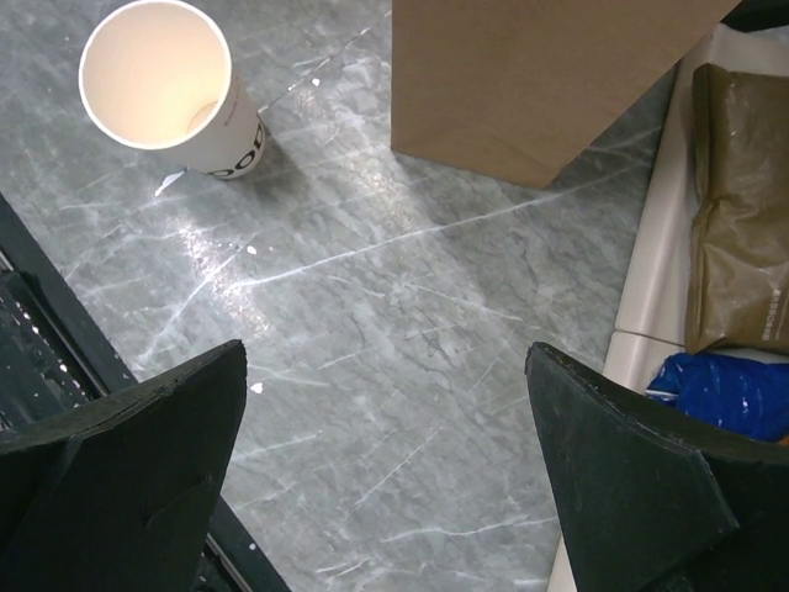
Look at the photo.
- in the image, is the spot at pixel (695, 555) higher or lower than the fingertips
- In the image, the spot at pixel (695, 555) appears lower than the fingertips.
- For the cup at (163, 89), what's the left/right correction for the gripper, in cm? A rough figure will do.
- Approximately 16 cm left.
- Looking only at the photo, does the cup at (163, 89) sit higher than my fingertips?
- Yes.
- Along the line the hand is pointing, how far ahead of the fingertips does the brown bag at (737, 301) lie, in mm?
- Still 115 mm.
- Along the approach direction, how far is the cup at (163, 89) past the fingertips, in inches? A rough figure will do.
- Roughly 9 in.
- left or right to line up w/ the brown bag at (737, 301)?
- Right.
